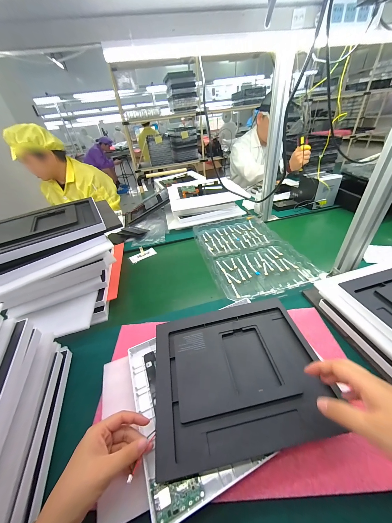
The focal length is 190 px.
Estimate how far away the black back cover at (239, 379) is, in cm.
35.9
